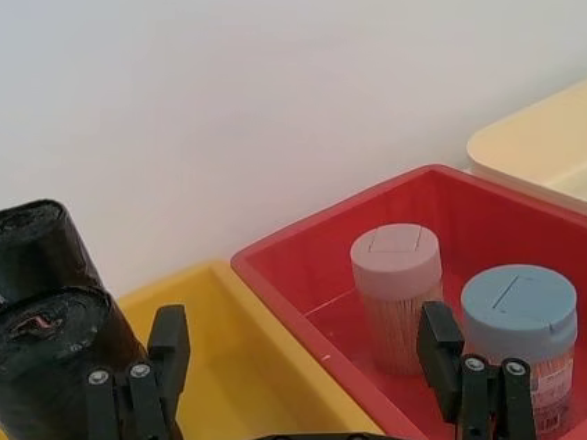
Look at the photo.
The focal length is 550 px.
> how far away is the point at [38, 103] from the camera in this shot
Around 0.389 meters.
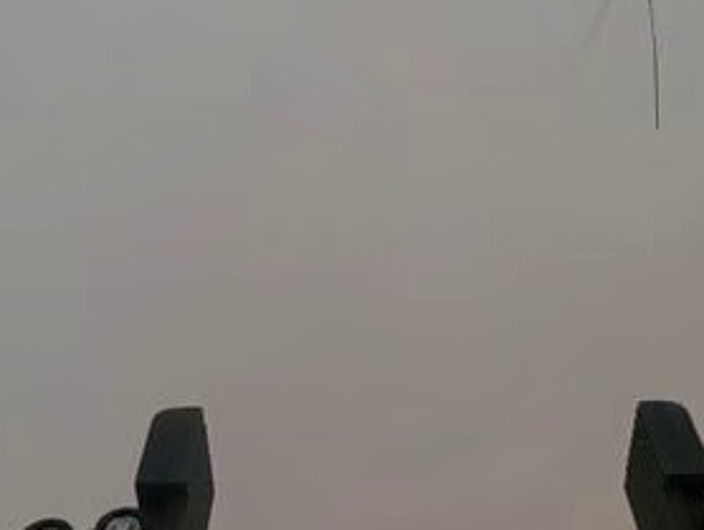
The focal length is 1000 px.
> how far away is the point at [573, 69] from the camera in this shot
Around 0.605 meters.
